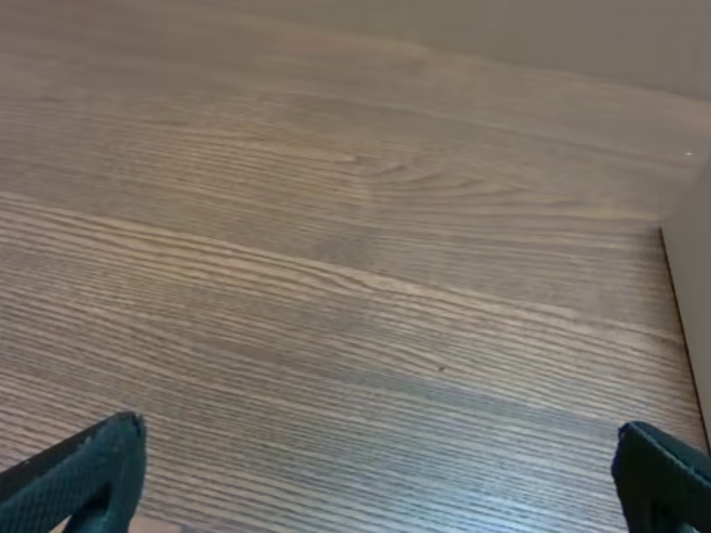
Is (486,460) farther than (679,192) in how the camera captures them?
No

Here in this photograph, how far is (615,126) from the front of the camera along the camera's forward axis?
45.7 centimetres

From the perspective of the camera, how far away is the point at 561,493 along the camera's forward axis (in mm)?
218

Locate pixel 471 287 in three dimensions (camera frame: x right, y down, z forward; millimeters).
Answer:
(74, 13, 304)

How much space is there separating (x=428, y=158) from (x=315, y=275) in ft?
0.53

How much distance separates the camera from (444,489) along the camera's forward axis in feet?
0.71

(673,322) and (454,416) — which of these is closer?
(454,416)

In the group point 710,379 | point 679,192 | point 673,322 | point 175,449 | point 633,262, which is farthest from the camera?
point 679,192

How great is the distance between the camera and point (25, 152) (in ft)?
1.22

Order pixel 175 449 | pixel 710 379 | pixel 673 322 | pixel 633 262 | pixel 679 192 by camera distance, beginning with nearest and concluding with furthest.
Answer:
pixel 175 449 → pixel 710 379 → pixel 673 322 → pixel 633 262 → pixel 679 192

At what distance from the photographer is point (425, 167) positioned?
0.39 m

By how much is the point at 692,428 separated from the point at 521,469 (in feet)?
0.34

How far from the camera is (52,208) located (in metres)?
0.33

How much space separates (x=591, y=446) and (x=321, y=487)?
0.14m

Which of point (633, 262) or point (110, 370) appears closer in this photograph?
point (110, 370)

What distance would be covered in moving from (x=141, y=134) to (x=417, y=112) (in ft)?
0.79

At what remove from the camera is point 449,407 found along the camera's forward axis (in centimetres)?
24.6

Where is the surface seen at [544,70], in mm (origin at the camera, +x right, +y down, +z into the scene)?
(215, -223, 534)

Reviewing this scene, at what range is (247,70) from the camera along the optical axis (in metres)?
0.48

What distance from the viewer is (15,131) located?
389mm

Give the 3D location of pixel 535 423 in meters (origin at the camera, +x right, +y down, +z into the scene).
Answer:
(0.092, 0.081, 0.242)

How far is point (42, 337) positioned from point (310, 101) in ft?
0.97

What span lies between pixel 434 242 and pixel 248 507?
198 millimetres
